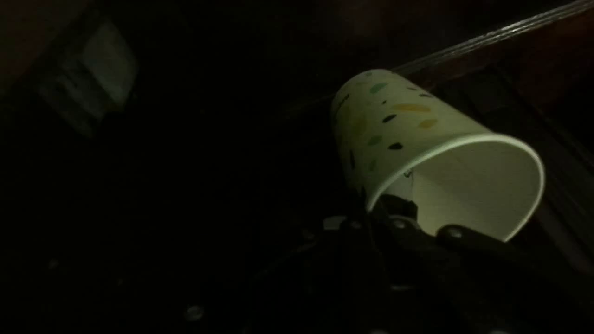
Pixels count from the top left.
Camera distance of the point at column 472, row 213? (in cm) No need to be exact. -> Around 19 cm.
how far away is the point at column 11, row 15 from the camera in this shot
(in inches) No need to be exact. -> Estimated at 8 in.
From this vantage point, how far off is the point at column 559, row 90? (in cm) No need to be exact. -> 28 cm.
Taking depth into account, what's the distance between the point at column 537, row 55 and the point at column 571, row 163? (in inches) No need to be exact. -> ~4 in
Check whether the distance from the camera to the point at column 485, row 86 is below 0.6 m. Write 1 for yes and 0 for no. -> 1
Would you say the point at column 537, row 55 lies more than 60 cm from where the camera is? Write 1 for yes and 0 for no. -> 0
